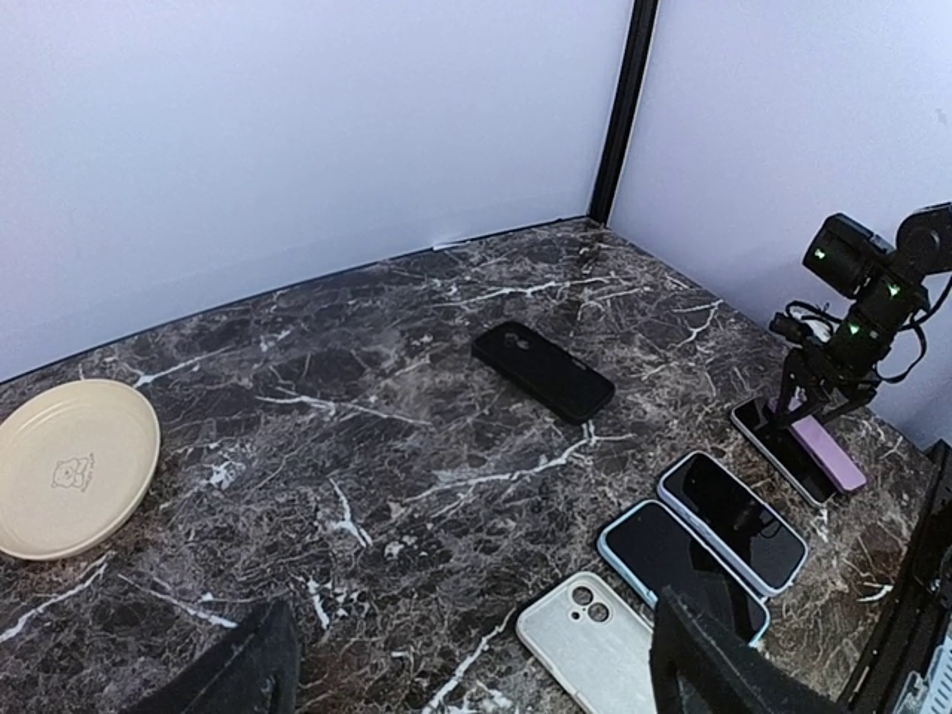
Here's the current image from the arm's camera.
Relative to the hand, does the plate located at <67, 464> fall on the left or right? Hmm, left.
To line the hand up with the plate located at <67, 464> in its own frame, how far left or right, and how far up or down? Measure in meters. Move 0.359 m to the left and 0.144 m down.
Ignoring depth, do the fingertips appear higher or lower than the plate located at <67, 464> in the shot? The fingertips are lower in the shot.
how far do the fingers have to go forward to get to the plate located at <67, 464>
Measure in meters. The plate located at <67, 464>: 0.223 m.
